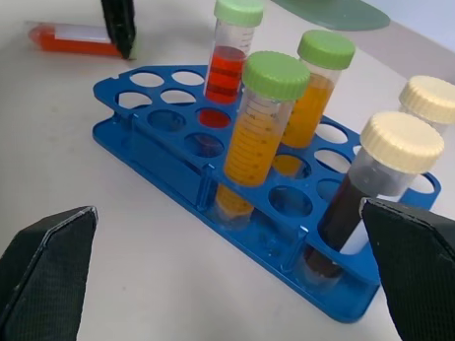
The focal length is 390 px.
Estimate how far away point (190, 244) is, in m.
0.26
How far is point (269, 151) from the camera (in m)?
0.23
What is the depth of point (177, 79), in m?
0.38
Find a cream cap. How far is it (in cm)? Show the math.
Location: (398, 139)
Opposite edges: (368, 122), (434, 161)
Size in pixels = sqrt((434 - 368)^2 + (161 - 122)^2) = 77 px
Actual size ≈ 3.3 cm
Depth = focal length * actual size / size in pixels = 390 * 3.3 / 77 = 16.7 cm
